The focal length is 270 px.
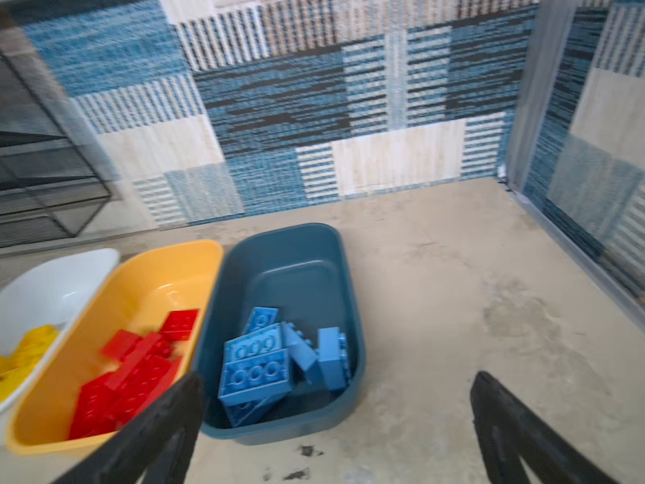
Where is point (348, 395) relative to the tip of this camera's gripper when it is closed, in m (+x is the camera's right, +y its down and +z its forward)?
(0.016, 0.065, 0.124)

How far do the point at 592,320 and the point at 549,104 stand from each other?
32.4cm

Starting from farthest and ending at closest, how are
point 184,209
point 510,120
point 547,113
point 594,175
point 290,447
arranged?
1. point 184,209
2. point 510,120
3. point 547,113
4. point 594,175
5. point 290,447

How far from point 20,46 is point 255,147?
362 mm

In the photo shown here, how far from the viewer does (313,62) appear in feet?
1.469

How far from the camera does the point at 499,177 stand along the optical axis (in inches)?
21.07

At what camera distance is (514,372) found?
27.1cm

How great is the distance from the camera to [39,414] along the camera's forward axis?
0.935ft

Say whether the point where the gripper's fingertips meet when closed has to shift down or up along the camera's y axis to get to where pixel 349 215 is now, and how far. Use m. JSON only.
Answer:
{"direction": "up", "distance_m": 0.098}

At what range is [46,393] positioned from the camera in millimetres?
296

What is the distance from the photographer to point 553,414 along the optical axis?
0.239m

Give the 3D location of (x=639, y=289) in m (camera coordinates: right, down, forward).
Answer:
(0.384, 0.054, 0.308)

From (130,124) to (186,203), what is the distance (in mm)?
159

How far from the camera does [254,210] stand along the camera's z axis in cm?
60.6

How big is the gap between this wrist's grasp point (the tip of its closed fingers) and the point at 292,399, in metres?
0.223

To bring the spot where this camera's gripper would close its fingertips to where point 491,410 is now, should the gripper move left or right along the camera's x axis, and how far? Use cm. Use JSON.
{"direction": "right", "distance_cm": 4.7}

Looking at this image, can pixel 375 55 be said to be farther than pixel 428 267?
Yes

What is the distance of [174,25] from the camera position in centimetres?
42.1

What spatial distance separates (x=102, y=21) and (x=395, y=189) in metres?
0.546

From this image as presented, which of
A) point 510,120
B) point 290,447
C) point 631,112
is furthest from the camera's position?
point 510,120

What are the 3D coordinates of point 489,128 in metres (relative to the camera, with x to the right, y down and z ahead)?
(0.317, -0.200, 0.496)

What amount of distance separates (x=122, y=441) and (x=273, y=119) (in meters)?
0.501

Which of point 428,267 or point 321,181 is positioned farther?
point 321,181

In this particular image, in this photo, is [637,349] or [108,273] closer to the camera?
[637,349]

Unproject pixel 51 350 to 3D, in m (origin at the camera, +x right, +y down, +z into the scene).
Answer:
(-0.298, 0.112, 0.317)

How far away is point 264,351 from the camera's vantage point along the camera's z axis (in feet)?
0.976

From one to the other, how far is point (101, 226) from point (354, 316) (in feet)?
2.083
